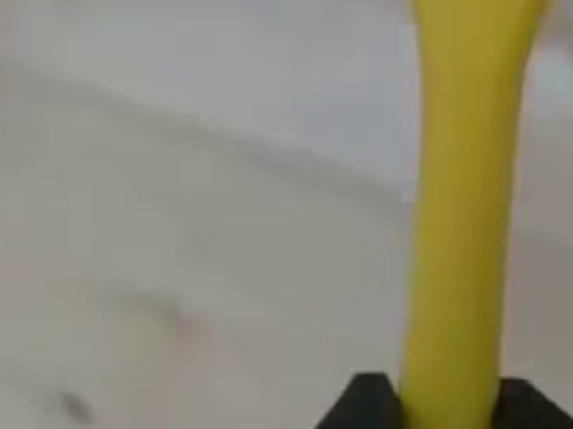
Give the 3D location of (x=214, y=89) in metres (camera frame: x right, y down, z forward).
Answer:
(-0.018, -0.031, 0.232)

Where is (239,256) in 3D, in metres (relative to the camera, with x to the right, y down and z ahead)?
(-0.011, 0.010, 0.224)

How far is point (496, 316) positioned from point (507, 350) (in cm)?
11.4

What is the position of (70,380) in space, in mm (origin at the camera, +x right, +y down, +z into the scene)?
(-54, 42, 233)

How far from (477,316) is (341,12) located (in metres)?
0.14

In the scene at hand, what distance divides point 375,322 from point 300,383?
23 mm

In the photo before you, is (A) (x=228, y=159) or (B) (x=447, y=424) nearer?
(B) (x=447, y=424)

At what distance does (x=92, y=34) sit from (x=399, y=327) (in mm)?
112

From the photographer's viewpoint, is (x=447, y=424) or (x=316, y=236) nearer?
(x=447, y=424)

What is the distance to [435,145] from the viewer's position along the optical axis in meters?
0.09

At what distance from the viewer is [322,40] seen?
22.5cm

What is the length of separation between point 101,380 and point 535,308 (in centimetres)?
10.9

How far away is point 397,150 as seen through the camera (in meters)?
0.22

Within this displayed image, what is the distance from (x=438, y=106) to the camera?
92mm

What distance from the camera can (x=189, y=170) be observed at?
23.1 cm

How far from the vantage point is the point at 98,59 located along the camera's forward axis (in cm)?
24.2

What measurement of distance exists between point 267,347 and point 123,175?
5.8 cm

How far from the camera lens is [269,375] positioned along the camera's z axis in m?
0.22

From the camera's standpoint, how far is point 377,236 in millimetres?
215

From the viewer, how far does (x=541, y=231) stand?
0.20m
